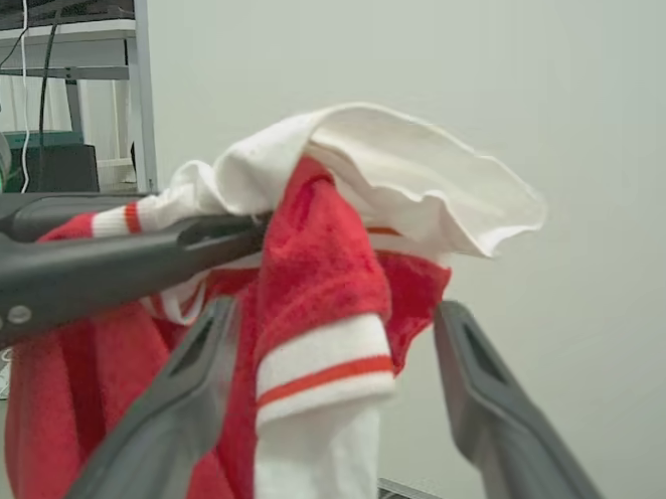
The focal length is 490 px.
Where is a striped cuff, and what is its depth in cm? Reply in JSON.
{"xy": [329, 369], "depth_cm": 8.8}
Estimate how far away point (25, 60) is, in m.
1.049
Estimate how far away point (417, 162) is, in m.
0.113
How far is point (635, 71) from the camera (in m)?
0.495
